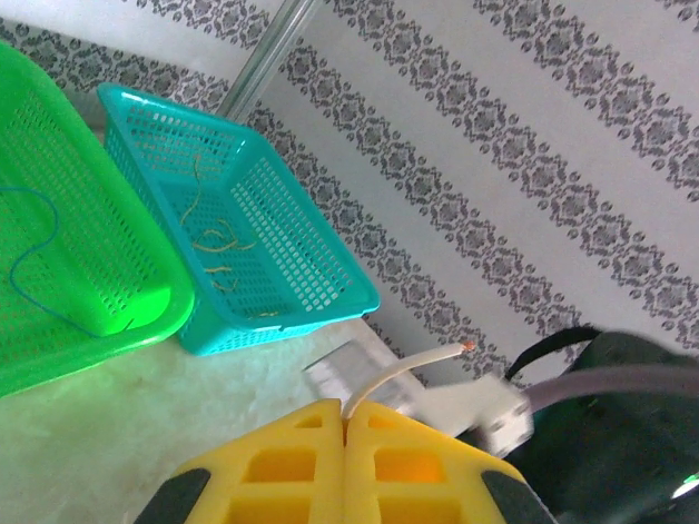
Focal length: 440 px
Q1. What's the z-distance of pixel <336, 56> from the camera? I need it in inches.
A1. 29 in.

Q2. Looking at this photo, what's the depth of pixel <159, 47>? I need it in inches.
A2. 24 in.

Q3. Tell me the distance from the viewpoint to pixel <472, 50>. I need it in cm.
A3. 64 cm.

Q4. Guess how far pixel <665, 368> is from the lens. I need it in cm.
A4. 16 cm.

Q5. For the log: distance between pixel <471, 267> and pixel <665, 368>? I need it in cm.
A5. 55 cm.

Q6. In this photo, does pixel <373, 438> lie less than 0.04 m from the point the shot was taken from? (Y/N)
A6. N.

